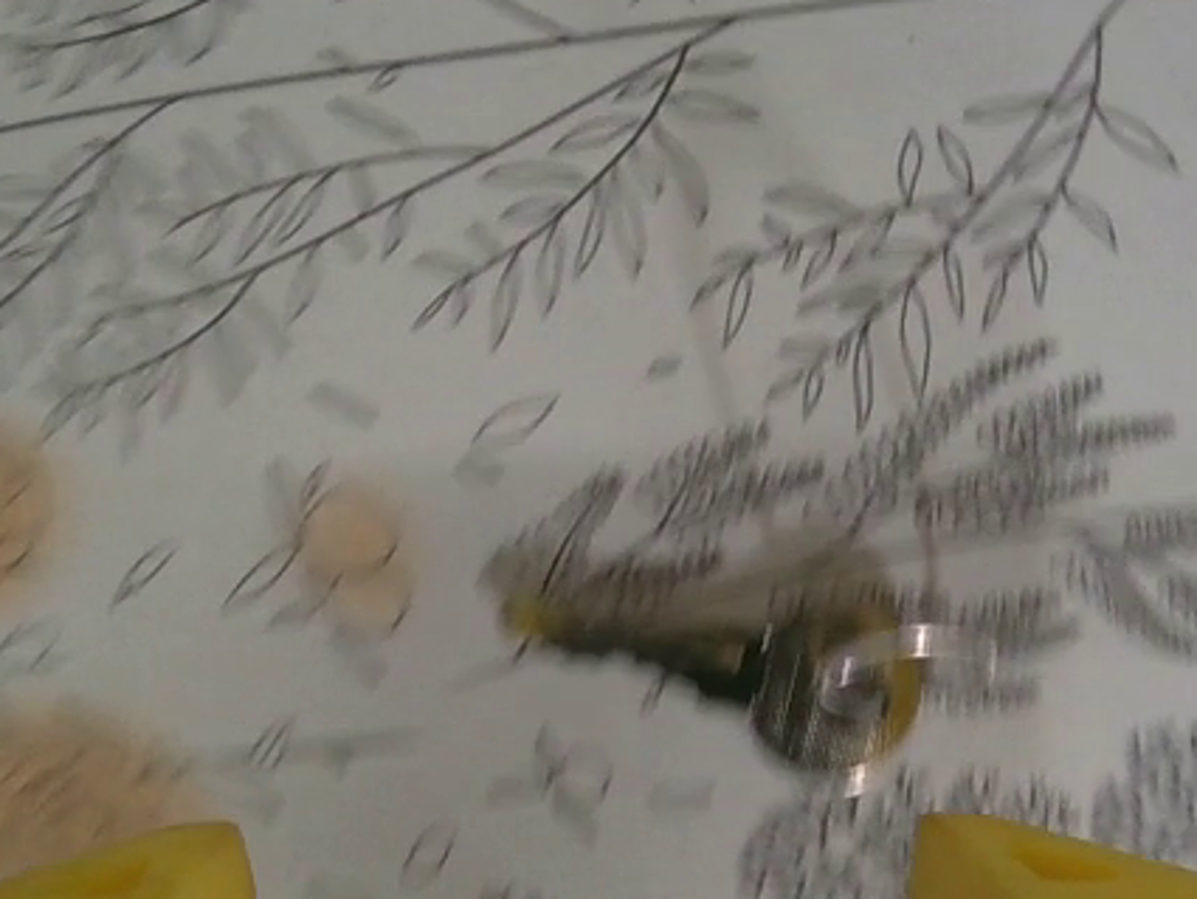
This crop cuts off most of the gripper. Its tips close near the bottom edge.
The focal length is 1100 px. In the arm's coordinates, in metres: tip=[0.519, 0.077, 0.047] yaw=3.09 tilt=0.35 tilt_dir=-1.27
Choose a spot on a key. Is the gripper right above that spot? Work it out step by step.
Key: at (744, 669)
Going straight down, the gripper lands at: (609, 754)
Gap right in the picture: about 0.015 m
Gap up in the picture: about 0.010 m
Picture right, in the arm's axes = (cos(yaw), sin(yaw)) = (cos(3.09), sin(3.09)) = (-0.999, 0.052)
Picture up, in the arm's axes = (-sin(yaw), cos(yaw)) = (-0.052, -0.999)
Move = gap right * picture right + gap up * picture up = 0.015 * (-0.999, 0.052) + 0.010 * (-0.052, -0.999) = (-0.016, -0.009) m
Target = tip + move = (0.519, 0.077) + (-0.016, -0.009) = (0.503, 0.068) m
Distance to move = sqrt((-0.016)^2 + (-0.009)^2) = 0.018 m
Lined up (within 0.02 m)? 0.018 < 0.02, so yes
